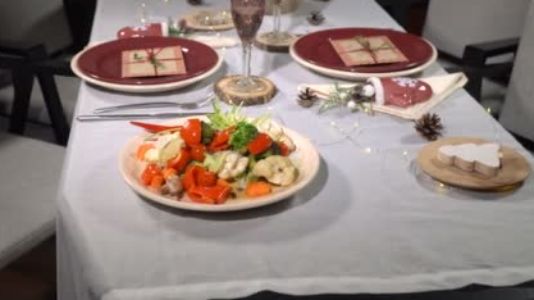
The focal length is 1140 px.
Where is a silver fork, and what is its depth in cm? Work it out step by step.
Location: (158, 105)
Endpoints: (94, 112), (214, 96)
Span in pixels = √((214 - 94)² + (112 - 96)²) = 121 px
Physical span ≈ 20.3 cm
Depth = focal length × physical span / span in pixels = 1140 × 20.3 / 121 = 191.3 cm
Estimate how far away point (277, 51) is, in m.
2.179
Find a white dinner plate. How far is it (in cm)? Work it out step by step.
Location: (232, 204)
Endpoints: (122, 176), (314, 176)
Span in pixels = 314 - 122 = 192 px
Physical span ≈ 28.0 cm
Depth = focal length × physical span / span in pixels = 1140 × 28.0 / 192 = 166.2 cm
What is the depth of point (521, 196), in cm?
164.1
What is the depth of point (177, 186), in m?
1.601
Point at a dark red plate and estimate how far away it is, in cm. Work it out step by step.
Location: (112, 59)
Endpoints: (76, 62), (218, 57)
Span in pixels = √((218 - 76)² + (62 - 57)²) = 142 px
Physical span ≈ 25.7 cm
Depth = focal length × physical span / span in pixels = 1140 × 25.7 / 142 = 206.3 cm
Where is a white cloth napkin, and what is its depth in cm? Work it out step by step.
Location: (410, 112)
Endpoints: (299, 90), (466, 82)
Span in pixels = √((466 - 299)² + (90 - 82)²) = 167 px
Physical span ≈ 28.8 cm
Depth = focal length × physical span / span in pixels = 1140 × 28.8 / 167 = 196.6 cm
